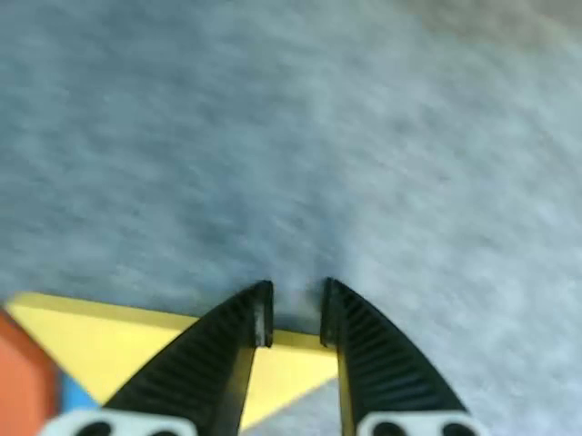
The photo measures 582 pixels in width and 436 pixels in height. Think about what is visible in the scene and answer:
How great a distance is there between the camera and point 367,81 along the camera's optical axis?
0.104 m

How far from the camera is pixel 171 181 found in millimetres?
109

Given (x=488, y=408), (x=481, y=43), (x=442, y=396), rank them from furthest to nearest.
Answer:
(x=488, y=408)
(x=481, y=43)
(x=442, y=396)

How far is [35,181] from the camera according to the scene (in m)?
0.108

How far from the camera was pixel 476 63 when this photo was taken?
0.103m

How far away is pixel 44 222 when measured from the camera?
11.1 centimetres

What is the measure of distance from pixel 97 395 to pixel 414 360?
9.3 centimetres

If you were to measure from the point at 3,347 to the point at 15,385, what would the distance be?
12 mm

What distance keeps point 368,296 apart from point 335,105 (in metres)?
0.055

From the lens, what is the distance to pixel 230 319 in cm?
10.2

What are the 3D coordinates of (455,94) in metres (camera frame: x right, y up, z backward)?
(0.040, 0.032, -0.105)

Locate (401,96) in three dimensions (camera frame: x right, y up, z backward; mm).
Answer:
(26, 31, -105)

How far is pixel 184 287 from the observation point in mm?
118

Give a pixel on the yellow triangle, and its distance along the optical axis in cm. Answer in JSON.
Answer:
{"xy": [135, 350], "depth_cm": 11.5}

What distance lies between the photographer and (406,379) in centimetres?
8.5

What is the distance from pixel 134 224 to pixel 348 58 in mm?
71

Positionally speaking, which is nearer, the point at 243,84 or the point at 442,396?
the point at 442,396

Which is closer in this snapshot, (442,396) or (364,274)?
(442,396)
